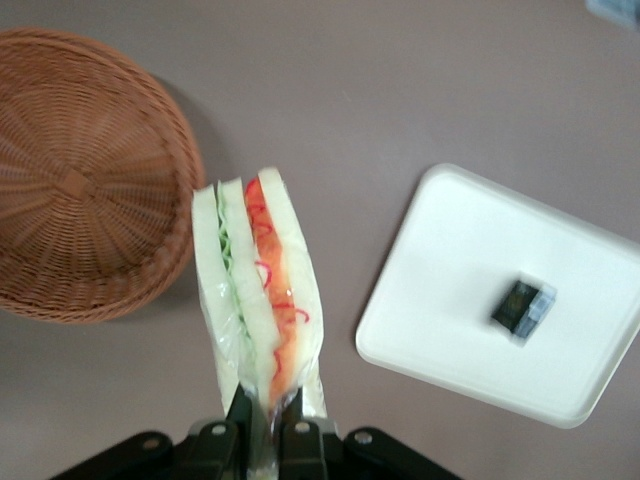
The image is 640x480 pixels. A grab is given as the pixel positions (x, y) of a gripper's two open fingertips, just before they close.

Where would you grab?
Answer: [[501, 333], [536, 281]]

